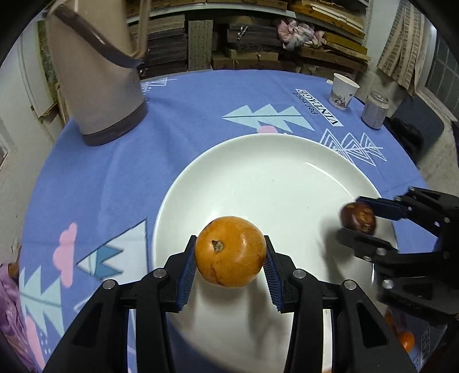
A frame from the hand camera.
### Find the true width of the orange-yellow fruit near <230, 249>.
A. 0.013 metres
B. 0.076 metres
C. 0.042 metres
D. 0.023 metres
C

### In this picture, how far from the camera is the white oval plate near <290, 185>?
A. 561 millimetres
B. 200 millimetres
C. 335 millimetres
B

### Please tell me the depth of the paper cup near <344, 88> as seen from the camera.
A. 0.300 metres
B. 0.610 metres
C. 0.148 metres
A

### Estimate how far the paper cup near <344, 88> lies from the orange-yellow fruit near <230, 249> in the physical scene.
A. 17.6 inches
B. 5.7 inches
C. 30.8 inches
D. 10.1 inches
A

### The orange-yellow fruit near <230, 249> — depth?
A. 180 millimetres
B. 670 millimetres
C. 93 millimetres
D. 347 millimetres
C

